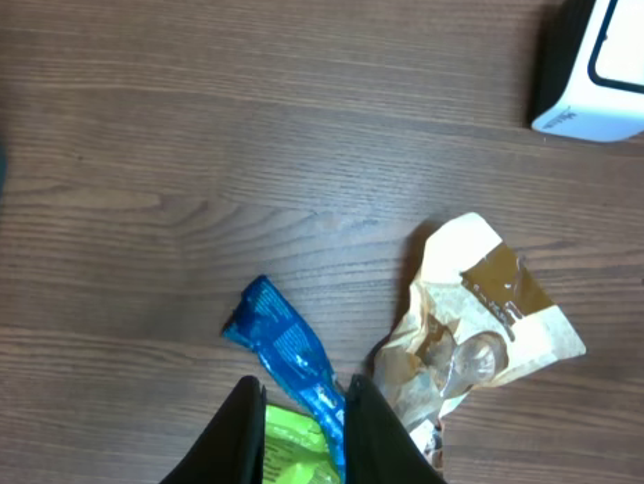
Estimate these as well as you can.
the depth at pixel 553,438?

0.419 metres

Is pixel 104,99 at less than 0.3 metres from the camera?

no

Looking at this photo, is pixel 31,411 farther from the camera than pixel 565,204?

no

